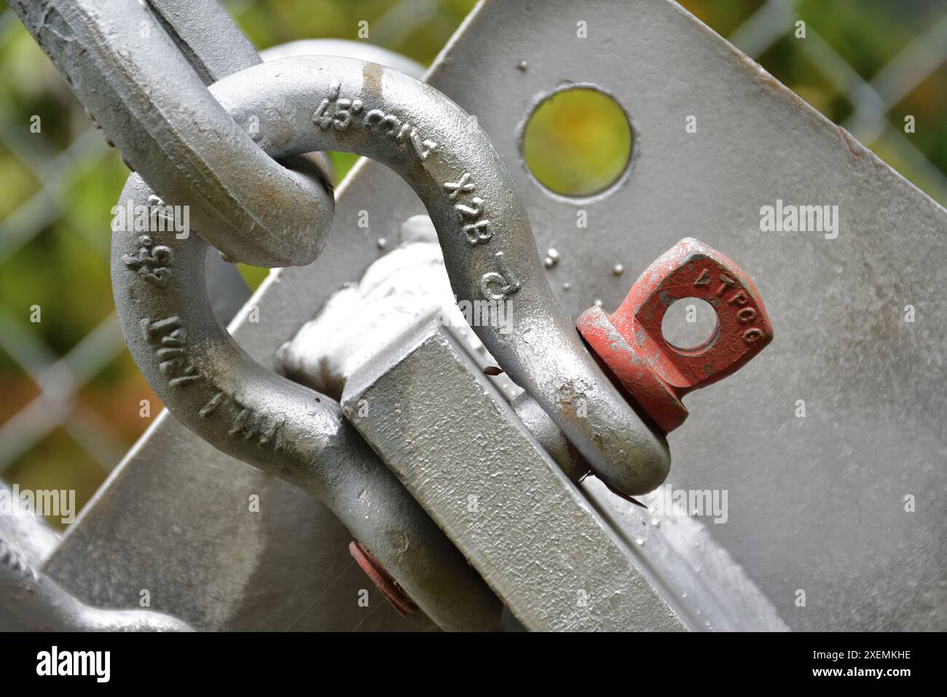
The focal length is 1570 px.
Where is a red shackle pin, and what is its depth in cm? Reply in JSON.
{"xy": [650, 345], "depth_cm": 31.6}
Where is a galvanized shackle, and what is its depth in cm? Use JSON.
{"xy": [472, 265], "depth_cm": 31.0}
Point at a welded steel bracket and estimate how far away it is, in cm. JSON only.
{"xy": [498, 491], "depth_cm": 31.0}
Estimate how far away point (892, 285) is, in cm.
40.0
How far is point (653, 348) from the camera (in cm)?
31.6
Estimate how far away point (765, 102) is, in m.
0.404
